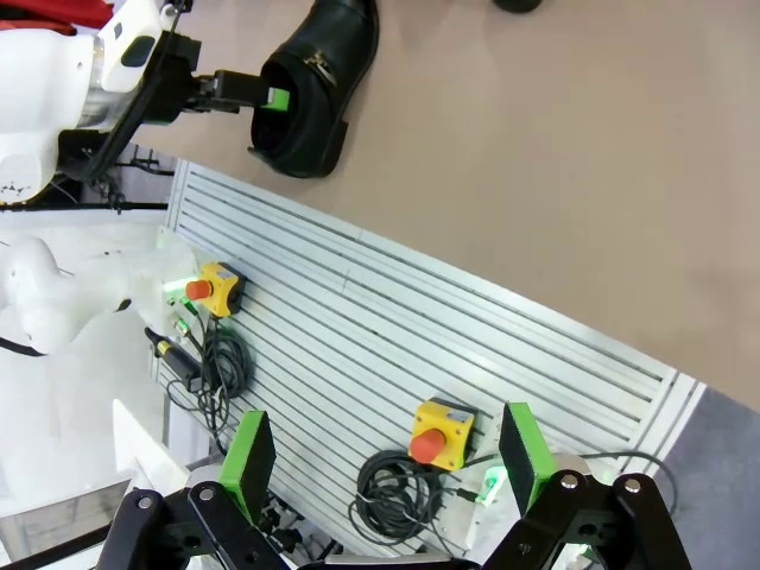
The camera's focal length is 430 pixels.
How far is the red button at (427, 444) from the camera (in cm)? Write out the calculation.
True size ≈ 4.9 cm
Opposite edges: (414, 458), (441, 431)
Apparent size = √((441 − 414)² + (458 − 431)²) = 38 px
Distance from the camera = focal length × true size / apparent size = 430 × 4.9 / 38 = 55.4 cm
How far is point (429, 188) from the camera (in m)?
0.434
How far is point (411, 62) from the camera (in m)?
0.424
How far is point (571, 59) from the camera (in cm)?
33.8
